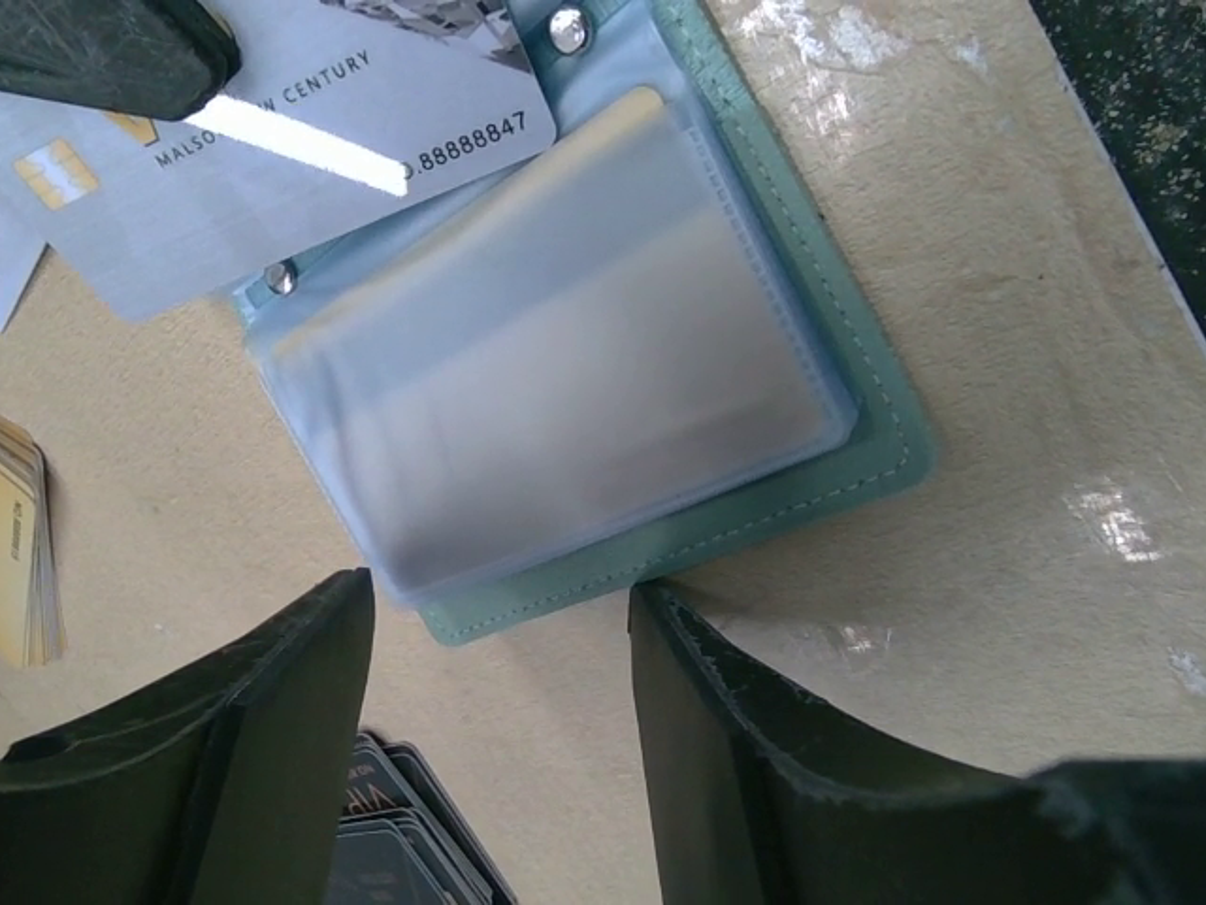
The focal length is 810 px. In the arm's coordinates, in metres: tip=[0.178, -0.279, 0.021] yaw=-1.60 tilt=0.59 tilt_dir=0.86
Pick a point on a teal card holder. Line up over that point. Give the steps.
Teal card holder: at (879, 462)
Where the gripper would land: (511, 580)
Gap right in the image: about 0.058 m
Gap up in the image: about 0.035 m
Image right, in the arm's axes = (cos(yaw), sin(yaw)) = (cos(-1.60), sin(-1.60)) = (-0.029, -1.000)
Image up, in the arm's axes = (-sin(yaw), cos(yaw)) = (1.000, -0.029)
Move = gap right * image right + gap up * image up = 0.058 * (-0.029, -1.000) + 0.035 * (1.000, -0.029) = (0.033, -0.059) m
Target = tip + move = (0.178, -0.279) + (0.033, -0.059) = (0.211, -0.338) m
Length of the move = sqrt(0.033^2 + (-0.059)^2) = 0.068 m
Lined up to begin with (within 0.02 m)? 0.068 >= 0.02, so no
